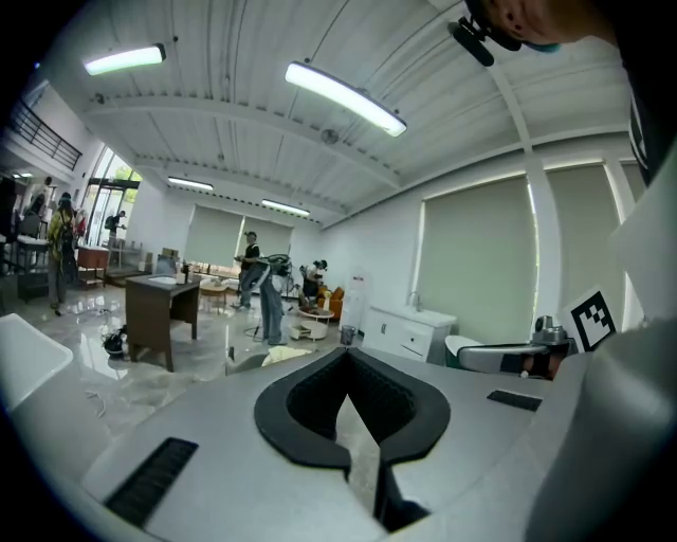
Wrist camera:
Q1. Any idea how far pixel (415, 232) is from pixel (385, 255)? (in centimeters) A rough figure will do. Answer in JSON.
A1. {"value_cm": 68}

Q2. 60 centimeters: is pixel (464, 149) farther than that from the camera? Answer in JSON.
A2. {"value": true}

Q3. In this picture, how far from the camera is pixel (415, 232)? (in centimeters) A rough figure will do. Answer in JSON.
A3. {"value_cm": 232}

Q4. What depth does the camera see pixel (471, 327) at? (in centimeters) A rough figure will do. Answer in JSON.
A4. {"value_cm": 150}

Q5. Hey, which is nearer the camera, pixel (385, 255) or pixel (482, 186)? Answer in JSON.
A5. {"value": "pixel (482, 186)"}

